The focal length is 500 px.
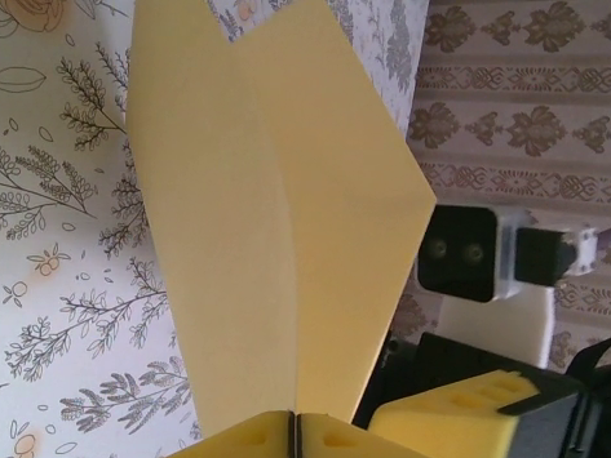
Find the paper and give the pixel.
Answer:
[269, 201]

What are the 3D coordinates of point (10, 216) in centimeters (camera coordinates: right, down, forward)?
(-10.4, -0.5, 17.3)

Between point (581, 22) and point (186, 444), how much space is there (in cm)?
69.8

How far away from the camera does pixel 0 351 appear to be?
0.176 metres

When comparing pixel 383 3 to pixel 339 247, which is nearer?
pixel 339 247

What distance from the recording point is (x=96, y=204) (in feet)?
0.687

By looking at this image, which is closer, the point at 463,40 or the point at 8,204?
the point at 8,204

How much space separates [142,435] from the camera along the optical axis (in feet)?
0.846

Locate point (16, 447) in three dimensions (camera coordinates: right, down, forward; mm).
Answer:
(-113, 85, 186)

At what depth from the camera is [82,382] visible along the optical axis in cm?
21.4

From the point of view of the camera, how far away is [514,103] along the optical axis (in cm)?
69.7

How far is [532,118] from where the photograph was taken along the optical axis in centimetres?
68.6

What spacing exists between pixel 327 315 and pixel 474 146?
2.077 ft

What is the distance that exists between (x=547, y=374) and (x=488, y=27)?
663 millimetres

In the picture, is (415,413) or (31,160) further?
(31,160)

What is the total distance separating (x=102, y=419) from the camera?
229mm

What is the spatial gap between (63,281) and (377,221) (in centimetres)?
13.3

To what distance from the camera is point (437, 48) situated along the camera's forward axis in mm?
746
